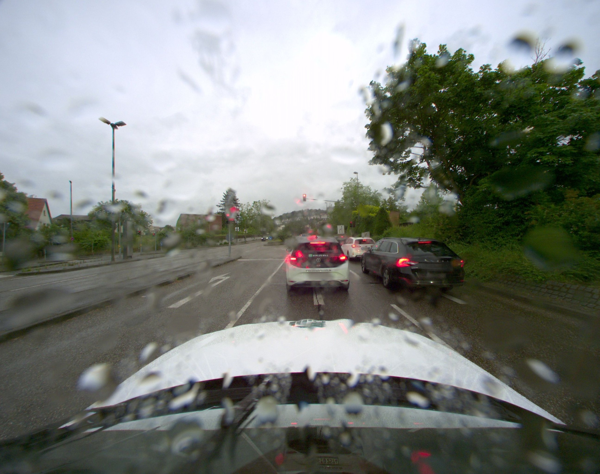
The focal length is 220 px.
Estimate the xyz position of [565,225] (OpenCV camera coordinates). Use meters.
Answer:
(7.44, -0.28, 6.39)

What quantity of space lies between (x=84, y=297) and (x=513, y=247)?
13.0m

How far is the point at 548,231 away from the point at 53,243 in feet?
177

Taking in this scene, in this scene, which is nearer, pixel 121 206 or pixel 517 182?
pixel 517 182

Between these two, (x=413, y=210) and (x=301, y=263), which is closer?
(x=301, y=263)

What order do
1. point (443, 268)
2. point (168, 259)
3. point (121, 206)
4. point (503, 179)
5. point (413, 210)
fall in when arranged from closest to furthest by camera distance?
point (443, 268) → point (503, 179) → point (168, 259) → point (413, 210) → point (121, 206)

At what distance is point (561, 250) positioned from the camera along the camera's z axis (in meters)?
6.26

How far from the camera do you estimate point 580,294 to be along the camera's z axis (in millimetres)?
4726

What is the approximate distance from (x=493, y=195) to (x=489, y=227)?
48.1 inches

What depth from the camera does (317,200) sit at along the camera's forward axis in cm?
2959

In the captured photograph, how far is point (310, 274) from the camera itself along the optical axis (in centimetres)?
580

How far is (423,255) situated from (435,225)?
7.16 m

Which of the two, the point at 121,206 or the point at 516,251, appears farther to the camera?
the point at 121,206

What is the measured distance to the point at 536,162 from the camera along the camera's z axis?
282 inches

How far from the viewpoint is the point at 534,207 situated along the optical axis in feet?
23.5

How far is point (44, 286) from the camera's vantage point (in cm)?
779

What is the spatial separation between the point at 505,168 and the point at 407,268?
28.0ft

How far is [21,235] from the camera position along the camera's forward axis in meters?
28.4

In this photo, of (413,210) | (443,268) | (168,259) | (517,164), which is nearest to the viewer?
(443,268)

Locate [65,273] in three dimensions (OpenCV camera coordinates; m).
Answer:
(-12.37, 1.93, 11.64)

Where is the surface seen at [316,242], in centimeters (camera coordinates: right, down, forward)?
(33, 18, 608)

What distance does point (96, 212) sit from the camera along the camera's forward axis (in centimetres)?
6545

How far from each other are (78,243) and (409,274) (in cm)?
4218
